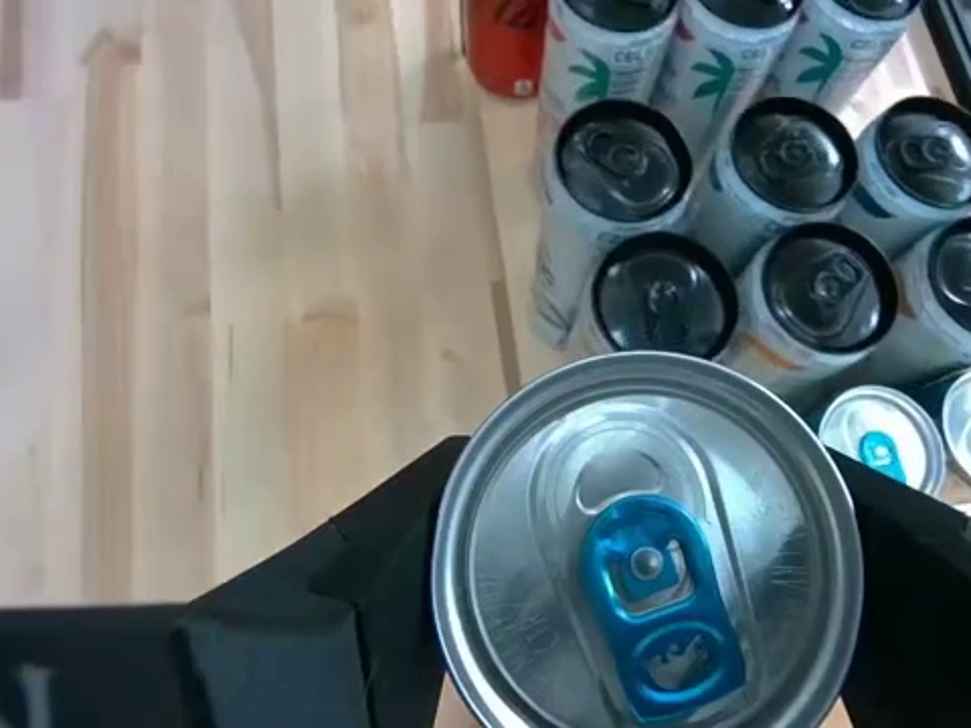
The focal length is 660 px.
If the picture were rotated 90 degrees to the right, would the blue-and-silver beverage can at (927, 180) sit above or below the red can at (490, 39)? below
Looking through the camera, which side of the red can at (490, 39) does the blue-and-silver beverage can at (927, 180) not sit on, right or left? left
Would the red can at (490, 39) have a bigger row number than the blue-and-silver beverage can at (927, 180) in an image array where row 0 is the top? no
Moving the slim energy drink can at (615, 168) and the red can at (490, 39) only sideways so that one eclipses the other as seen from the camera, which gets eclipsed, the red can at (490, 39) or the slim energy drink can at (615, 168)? the red can
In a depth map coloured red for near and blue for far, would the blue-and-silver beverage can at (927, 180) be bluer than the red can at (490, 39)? no
